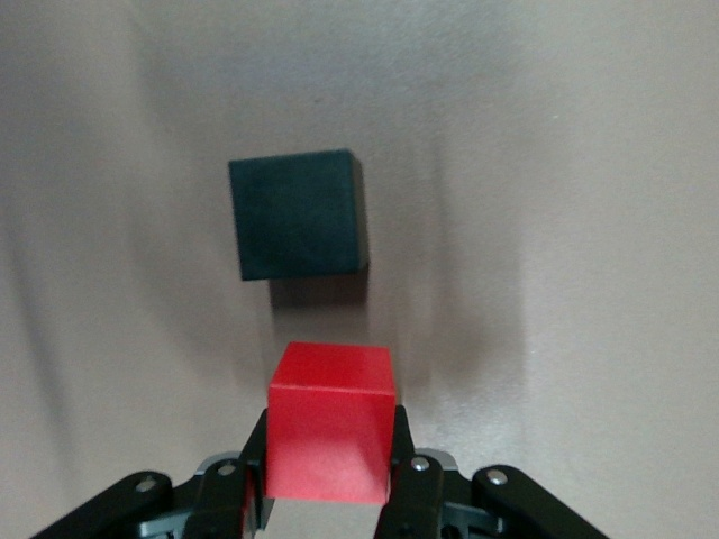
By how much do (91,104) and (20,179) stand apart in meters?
0.04

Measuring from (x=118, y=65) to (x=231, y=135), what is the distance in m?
0.05

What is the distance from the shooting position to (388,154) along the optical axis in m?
0.15

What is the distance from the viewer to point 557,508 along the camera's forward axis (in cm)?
9.6

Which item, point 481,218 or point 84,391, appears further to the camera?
point 84,391

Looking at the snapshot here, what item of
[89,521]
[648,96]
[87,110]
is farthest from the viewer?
[87,110]

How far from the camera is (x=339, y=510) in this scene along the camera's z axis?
16.9 cm

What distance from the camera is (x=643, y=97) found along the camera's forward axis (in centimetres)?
14.0

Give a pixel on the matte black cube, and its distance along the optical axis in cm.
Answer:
(298, 213), 10.9 cm

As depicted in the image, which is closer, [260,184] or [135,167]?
[260,184]

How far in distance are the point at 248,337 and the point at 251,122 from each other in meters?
0.08

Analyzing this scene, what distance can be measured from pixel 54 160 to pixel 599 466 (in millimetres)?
234

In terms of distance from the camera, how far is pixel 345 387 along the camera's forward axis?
0.12 meters

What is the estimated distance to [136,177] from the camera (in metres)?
0.16

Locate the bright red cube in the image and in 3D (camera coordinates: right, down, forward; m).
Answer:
[331,421], at (-0.008, 0.040, 0.116)

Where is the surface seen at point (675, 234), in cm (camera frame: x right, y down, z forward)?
(10.5, -1.2, 14.4)

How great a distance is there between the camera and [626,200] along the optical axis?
0.14 meters

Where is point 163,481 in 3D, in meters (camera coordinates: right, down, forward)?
(-0.051, 0.053, 0.109)

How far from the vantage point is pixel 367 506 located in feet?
0.55
